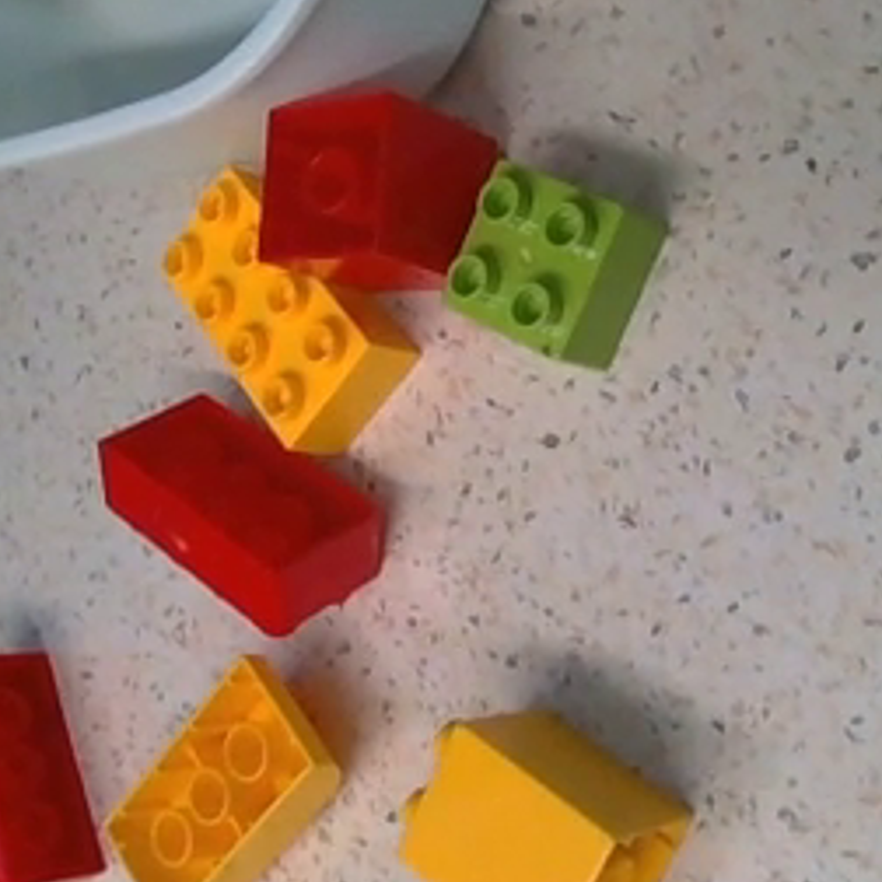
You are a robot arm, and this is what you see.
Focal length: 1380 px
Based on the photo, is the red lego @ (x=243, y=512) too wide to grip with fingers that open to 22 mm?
Yes.
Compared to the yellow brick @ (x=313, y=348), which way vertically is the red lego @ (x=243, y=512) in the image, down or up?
Down.
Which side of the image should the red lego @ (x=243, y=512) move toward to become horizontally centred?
Right.
